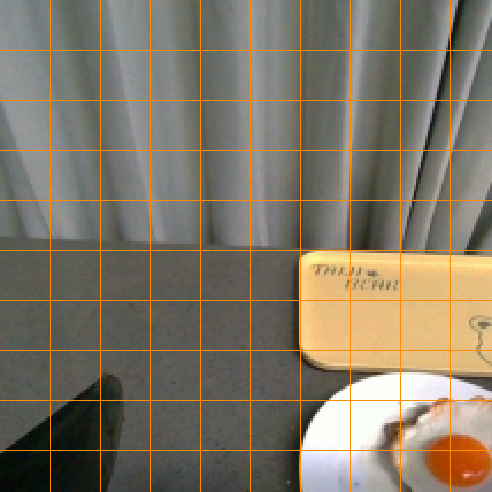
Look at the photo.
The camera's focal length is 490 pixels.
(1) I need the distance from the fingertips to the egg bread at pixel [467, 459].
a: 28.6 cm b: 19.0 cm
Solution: a
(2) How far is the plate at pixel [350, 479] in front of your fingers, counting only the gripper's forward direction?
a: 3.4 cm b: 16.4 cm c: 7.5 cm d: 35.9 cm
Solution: b
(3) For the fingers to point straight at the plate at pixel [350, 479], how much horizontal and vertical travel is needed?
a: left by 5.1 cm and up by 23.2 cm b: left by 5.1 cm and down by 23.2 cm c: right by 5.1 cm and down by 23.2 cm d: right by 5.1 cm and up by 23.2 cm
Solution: c
